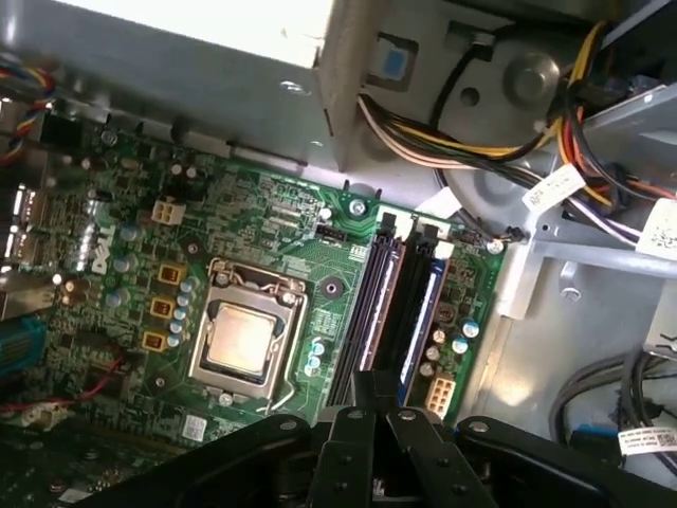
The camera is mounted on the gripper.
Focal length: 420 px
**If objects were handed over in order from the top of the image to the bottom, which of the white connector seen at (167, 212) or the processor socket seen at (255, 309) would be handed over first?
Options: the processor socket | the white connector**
the white connector

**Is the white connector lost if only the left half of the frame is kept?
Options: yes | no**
no

